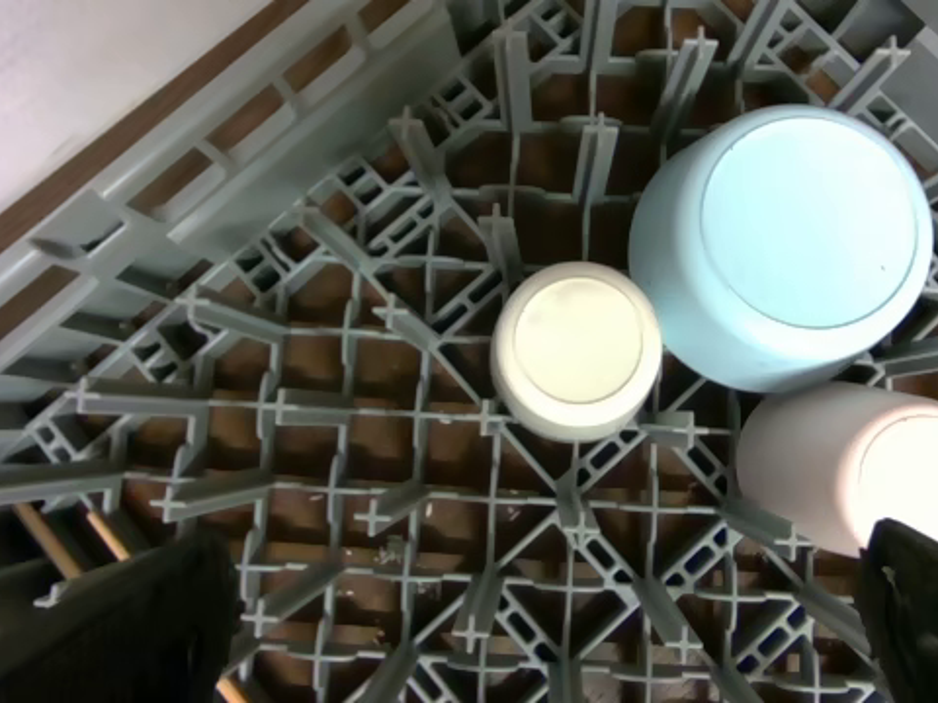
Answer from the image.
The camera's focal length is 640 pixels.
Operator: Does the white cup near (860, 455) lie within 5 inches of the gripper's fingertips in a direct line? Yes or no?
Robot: no
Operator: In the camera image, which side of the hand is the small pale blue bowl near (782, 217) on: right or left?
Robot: right
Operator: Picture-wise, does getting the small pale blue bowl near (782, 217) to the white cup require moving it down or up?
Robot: down
